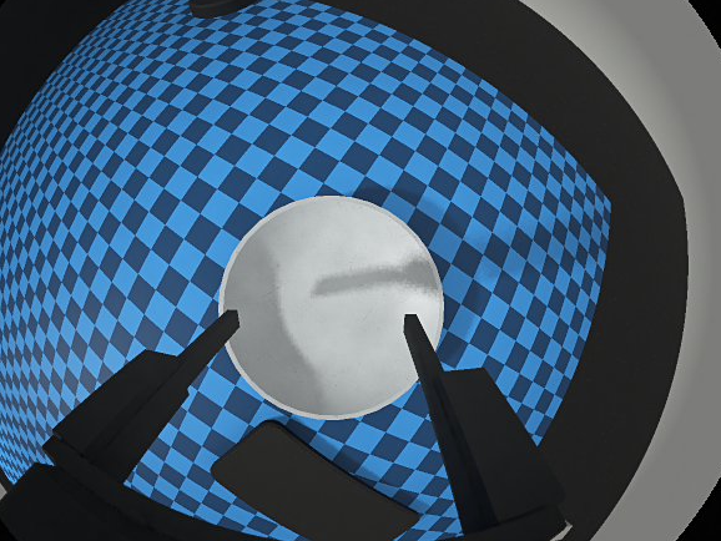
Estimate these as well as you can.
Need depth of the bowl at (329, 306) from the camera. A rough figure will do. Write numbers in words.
One hundred fifty-eight millimetres.

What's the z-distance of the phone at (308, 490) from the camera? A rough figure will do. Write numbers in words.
One hundred thirty-nine millimetres.

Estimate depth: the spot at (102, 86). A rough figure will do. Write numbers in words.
One hundred forty-three millimetres.

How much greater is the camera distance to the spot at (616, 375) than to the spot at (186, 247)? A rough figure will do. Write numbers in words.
One thousand one hundred forty-eight millimetres.

